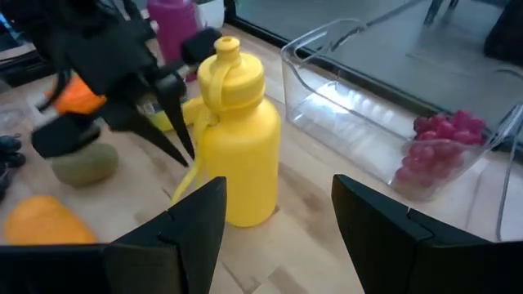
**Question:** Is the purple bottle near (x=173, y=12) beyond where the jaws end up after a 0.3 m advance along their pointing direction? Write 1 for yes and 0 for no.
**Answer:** 1

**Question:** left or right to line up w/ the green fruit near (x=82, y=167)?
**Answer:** Pretty sure it's left.

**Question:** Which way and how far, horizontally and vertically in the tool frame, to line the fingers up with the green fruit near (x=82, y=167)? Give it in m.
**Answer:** Aligning the claw with the green fruit near (x=82, y=167) in the gripper's frame takes 0.223 m left and 0.081 m down.

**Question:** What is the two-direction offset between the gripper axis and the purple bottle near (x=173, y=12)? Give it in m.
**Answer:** Move the gripper 0.145 m left and 0.102 m up.

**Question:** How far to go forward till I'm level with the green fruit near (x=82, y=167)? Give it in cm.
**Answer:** 18.9 cm.

